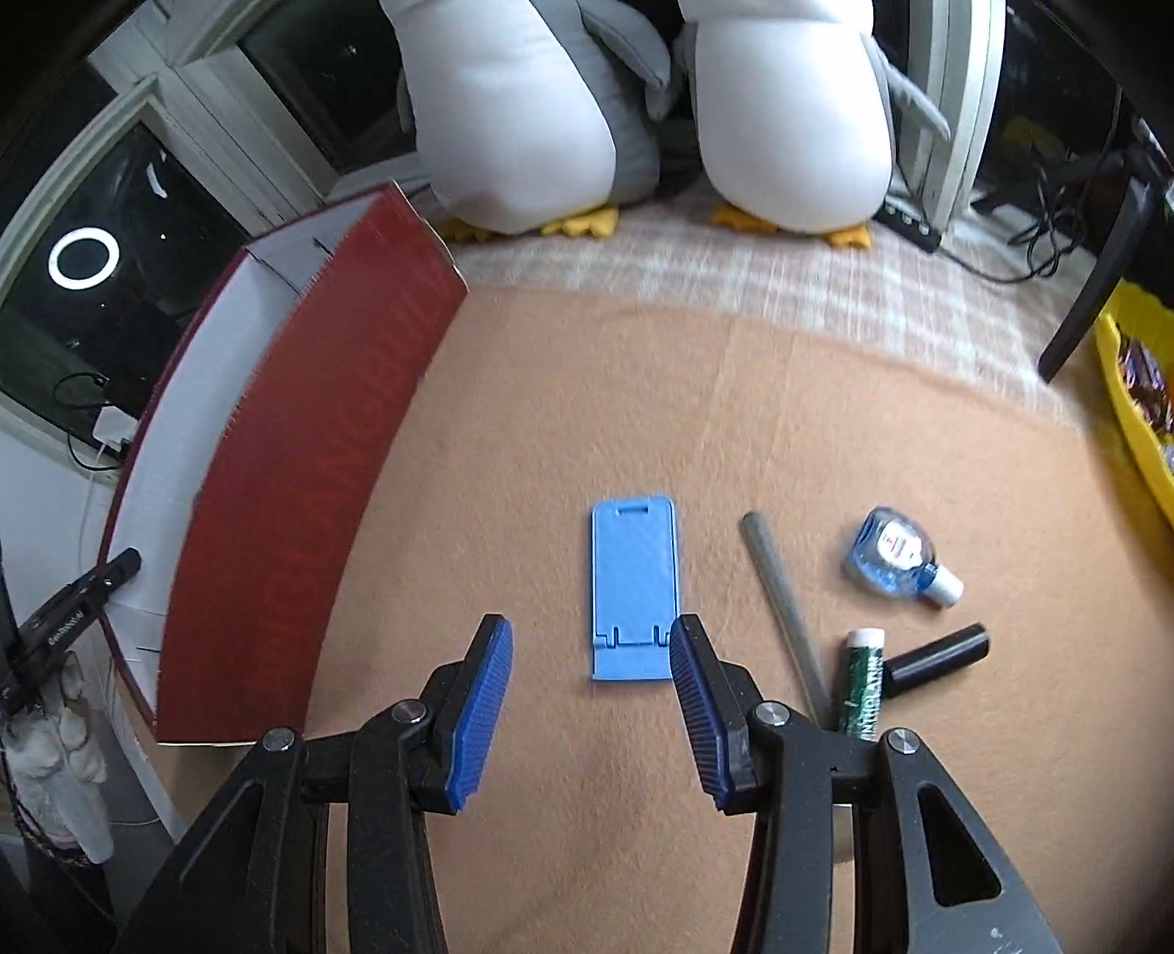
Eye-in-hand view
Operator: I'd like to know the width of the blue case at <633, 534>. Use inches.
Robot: Looks like 1.4 inches.
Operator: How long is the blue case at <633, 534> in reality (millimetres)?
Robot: Looks like 76 millimetres.
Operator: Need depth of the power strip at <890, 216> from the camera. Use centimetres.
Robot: 21.0 centimetres from the camera.
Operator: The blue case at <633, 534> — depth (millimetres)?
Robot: It's about 190 millimetres away.
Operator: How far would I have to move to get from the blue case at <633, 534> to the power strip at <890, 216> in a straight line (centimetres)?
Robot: Around 28.2 centimetres.
